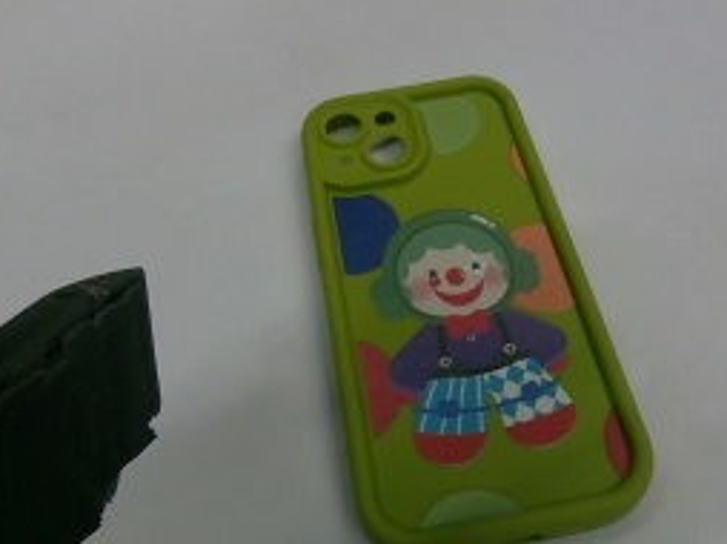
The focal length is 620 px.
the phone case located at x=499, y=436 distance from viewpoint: 0.160 m
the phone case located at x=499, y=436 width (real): 0.074 m
